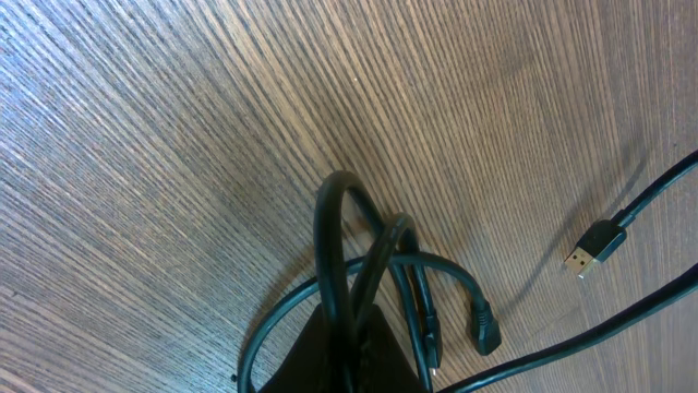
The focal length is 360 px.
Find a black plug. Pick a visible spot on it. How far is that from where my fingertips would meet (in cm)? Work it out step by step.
Where the fingertips would meet: pixel (346, 322), depth ≈ 9.5 cm
Black plug: pixel (485, 333), depth ≈ 19.3 cm
Ahead = object depth - fingertip depth = 19.3 - 9.5 = 9.8 cm
Right of the fingertips ≈ 7.5 cm
Down from the fingertips ≈ 4.1 cm
Distance = √(ahead² + right² + down²) = √(9.8² + 7.5² + 4.1²) = 13.0 cm
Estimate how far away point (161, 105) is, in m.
0.105
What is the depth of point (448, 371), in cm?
20.4
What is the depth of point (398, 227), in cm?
12.4
